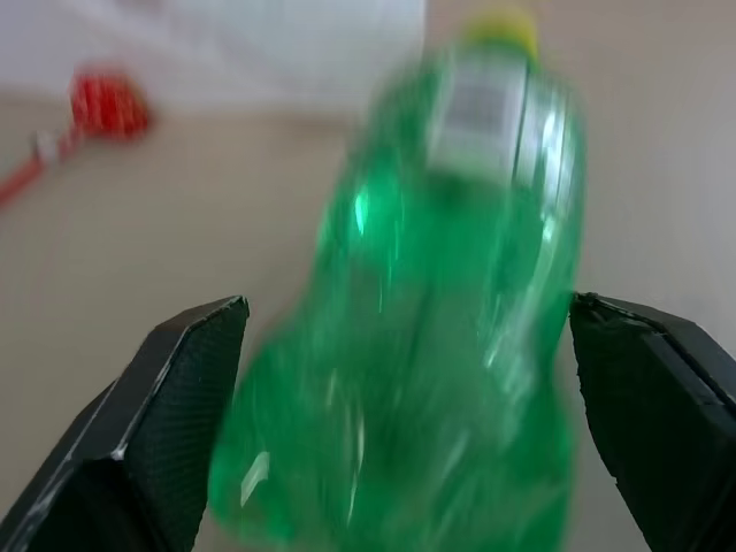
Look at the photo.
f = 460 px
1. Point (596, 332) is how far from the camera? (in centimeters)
8.8
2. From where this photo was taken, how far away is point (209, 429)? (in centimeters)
7.8
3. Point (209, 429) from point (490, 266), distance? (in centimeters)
6.1
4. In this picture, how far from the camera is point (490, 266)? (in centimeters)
9.1
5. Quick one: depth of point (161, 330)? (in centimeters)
7.5
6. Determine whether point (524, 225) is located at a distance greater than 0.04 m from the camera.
yes
